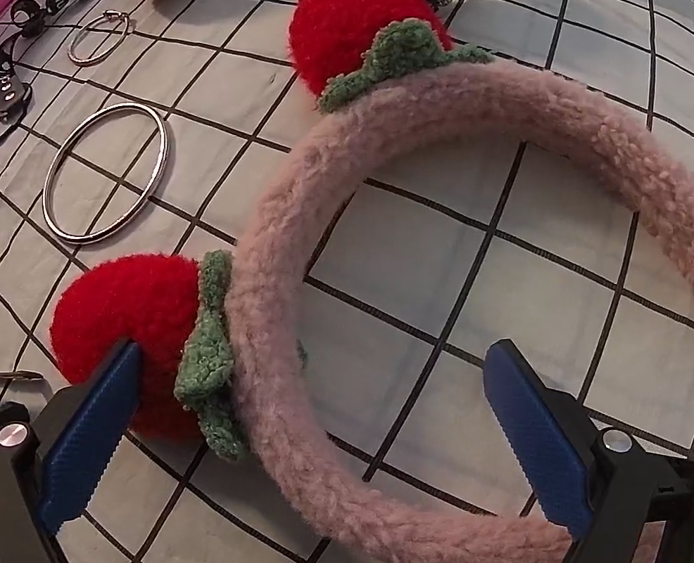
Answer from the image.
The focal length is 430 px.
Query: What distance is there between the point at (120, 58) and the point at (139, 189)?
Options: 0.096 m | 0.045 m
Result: 0.096 m
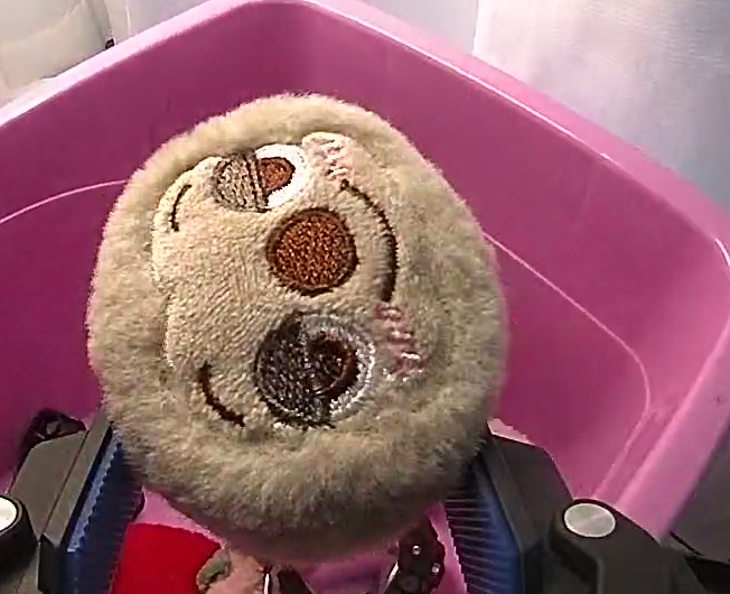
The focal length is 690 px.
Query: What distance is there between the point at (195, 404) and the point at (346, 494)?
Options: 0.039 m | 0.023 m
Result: 0.023 m
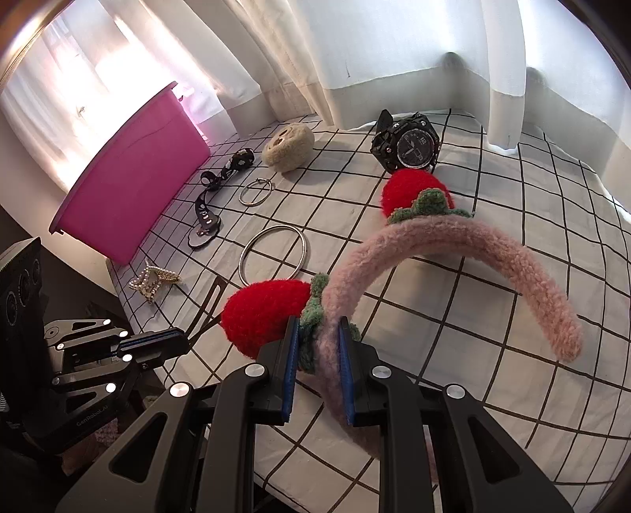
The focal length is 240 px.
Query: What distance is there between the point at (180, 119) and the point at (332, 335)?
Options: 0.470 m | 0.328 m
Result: 0.470 m
